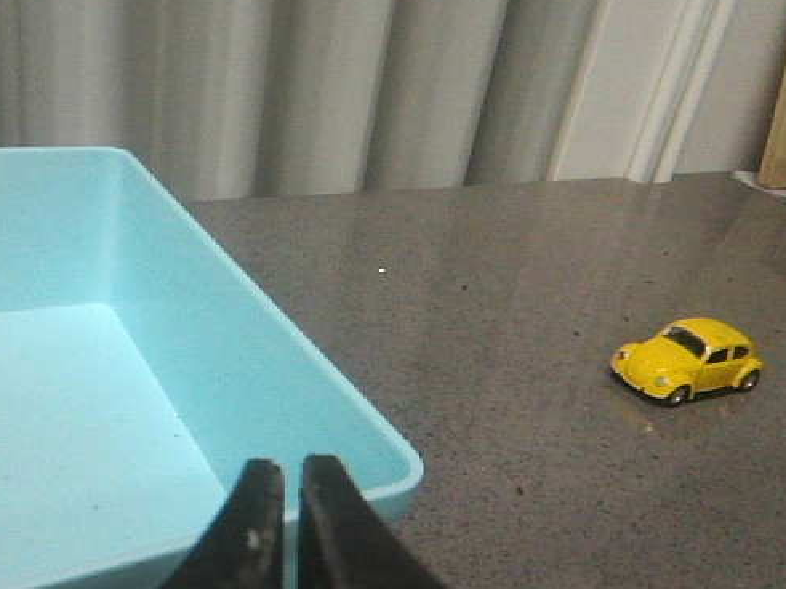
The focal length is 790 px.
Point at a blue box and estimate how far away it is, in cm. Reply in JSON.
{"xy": [36, 376], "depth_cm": 41.8}
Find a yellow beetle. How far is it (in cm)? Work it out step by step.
Pixel: (700, 352)
Edges: (617, 375), (753, 347)
Apparent size = sqrt((753 - 617)^2 + (375 - 347)^2) = 139 px
Physical size ≈ 8.8 cm
Distance from the camera = focal length * physical size / apparent size = 790 * 8.8 / 139 = 50.0 cm
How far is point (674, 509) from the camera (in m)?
0.41
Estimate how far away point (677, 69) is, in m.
0.88
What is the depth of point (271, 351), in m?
0.31
